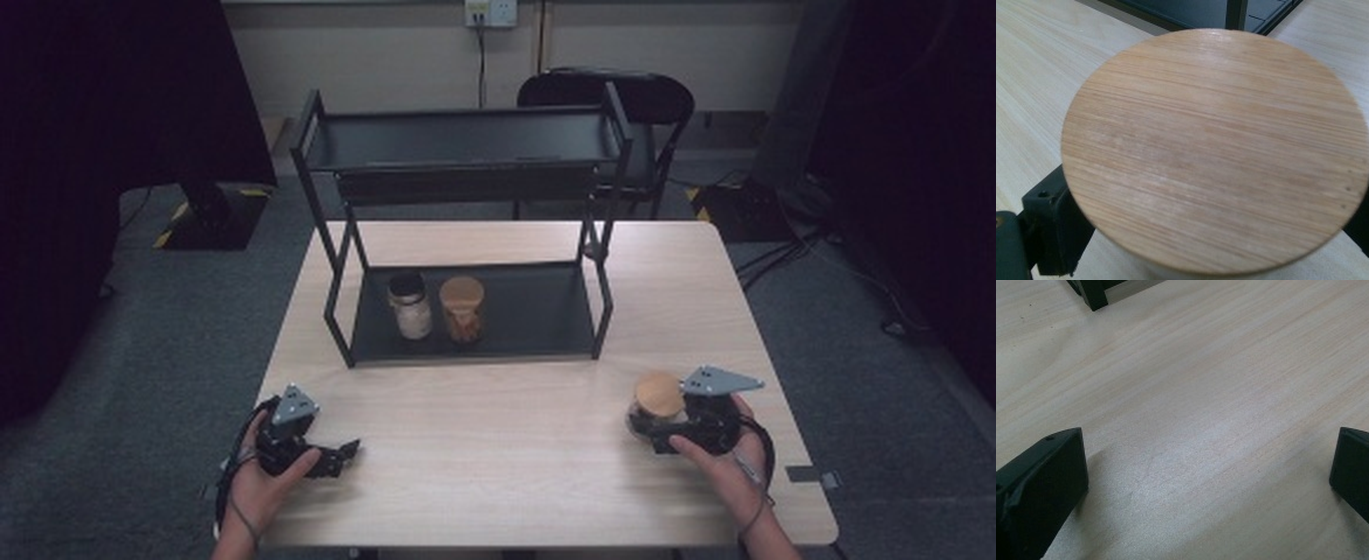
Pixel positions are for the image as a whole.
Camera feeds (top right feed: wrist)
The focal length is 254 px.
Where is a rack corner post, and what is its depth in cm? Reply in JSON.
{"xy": [1236, 13], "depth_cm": 16.1}
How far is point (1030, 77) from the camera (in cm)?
19.9
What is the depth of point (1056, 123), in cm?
17.0
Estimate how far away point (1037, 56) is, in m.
0.21
